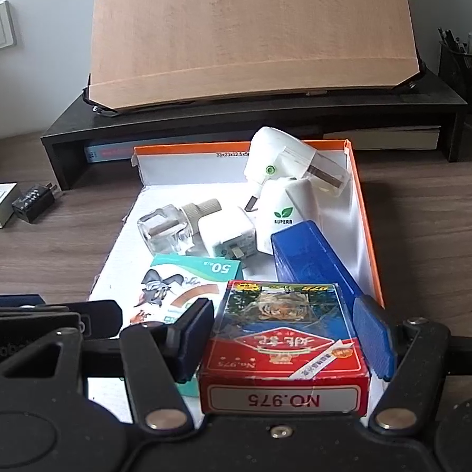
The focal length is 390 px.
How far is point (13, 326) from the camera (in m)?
0.09
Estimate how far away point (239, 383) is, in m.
0.10
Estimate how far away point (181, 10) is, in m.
0.41
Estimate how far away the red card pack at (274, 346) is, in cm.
12.1
